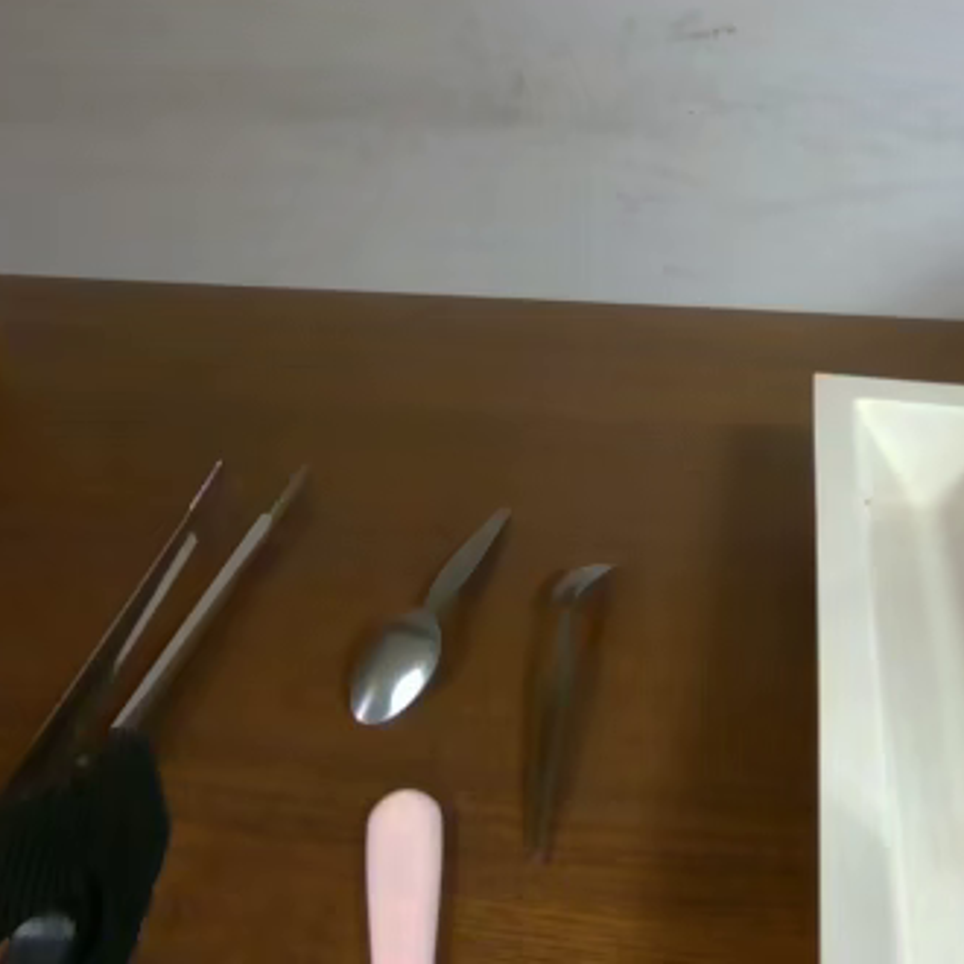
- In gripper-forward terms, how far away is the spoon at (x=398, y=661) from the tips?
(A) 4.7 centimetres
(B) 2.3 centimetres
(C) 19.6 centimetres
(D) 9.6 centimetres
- (C)
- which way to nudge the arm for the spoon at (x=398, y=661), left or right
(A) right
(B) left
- (B)
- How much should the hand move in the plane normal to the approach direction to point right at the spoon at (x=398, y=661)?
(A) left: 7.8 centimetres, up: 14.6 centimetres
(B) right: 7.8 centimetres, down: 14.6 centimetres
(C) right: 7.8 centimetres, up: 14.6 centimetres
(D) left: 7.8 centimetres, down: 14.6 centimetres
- (D)
